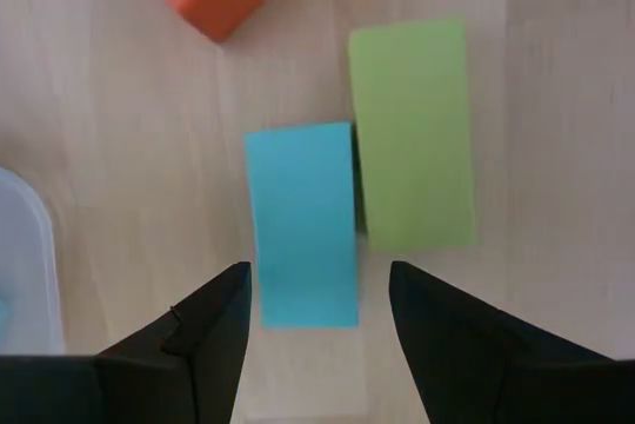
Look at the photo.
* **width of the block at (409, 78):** 1 in
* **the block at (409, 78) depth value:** 4 in
